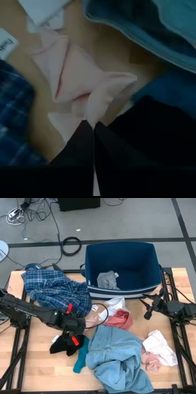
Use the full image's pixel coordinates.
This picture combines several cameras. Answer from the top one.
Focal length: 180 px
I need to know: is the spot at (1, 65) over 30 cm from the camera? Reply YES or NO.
NO
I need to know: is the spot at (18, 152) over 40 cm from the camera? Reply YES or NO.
NO
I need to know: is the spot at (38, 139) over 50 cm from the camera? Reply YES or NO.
NO
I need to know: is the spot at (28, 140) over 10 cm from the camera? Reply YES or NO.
YES
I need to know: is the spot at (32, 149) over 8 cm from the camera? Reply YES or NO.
YES
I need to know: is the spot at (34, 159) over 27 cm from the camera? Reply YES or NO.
NO
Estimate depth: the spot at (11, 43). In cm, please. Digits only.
21.9
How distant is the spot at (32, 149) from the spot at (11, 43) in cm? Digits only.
13.8
